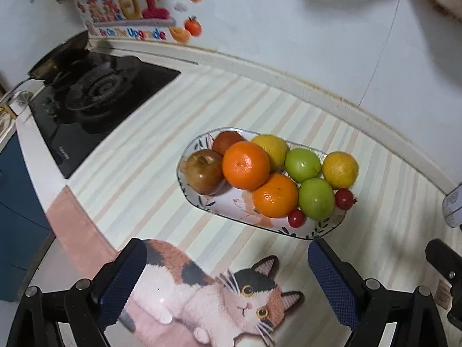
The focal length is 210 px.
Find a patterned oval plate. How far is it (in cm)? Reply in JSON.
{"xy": [231, 203], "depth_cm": 32.0}
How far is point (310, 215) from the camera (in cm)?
27.3
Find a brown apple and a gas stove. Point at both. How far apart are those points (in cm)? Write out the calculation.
Brown apple: pixel (203, 170), depth ≈ 28.6 cm
Gas stove: pixel (96, 90), depth ≈ 48.6 cm
Offset in the image plane ≈ 42.6 cm
Depth offset = 48.6 - 28.6 = 20.0 cm
Distance = √(offset in the image plane² + depth offset²) = √(42.6² + 20.0²) = 47.1 cm
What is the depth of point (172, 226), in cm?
31.6
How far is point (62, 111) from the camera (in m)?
0.50
